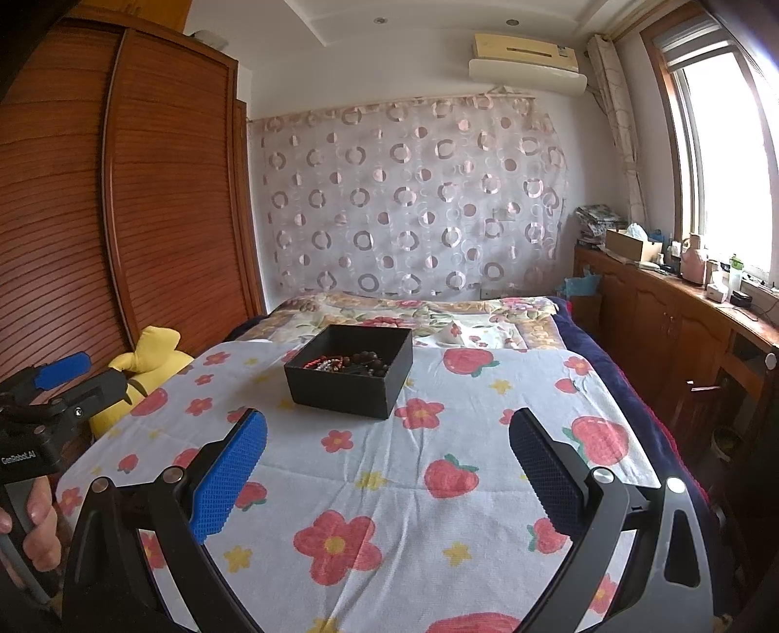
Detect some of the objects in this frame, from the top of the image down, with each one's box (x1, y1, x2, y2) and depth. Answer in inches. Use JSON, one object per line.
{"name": "patterned curtain", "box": [252, 94, 566, 299], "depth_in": 76.1}
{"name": "cardboard box", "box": [605, 229, 662, 261], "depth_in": 47.6}
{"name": "blue plastic bag", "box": [559, 267, 602, 298], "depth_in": 61.4}
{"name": "floral blanket", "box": [239, 293, 565, 349], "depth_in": 45.7}
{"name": "cardboard box", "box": [568, 294, 602, 338], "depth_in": 61.7}
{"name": "black box", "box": [284, 325, 412, 420], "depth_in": 12.4}
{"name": "yellow plush toy", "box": [90, 326, 193, 438], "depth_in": 23.9}
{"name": "floral blanket", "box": [56, 341, 658, 633], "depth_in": 8.0}

